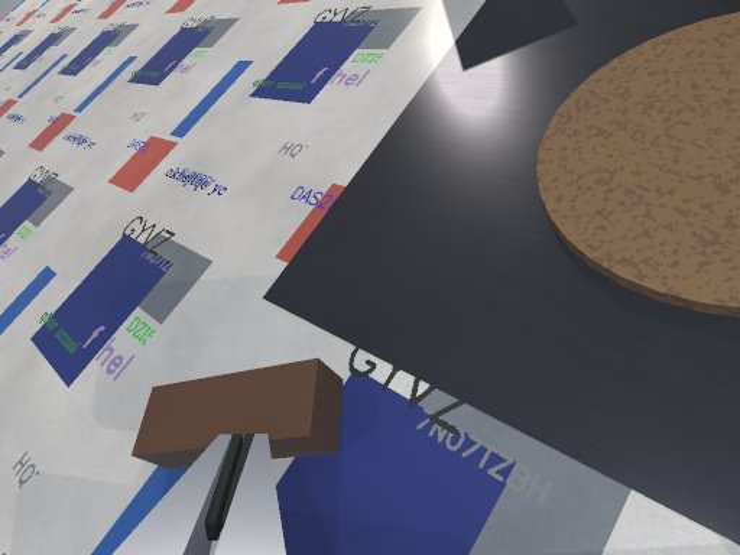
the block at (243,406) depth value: 13 cm
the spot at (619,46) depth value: 16 cm
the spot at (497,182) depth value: 15 cm
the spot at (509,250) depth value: 13 cm
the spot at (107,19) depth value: 48 cm
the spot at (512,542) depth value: 10 cm
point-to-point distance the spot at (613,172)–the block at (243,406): 11 cm
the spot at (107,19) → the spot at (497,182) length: 49 cm
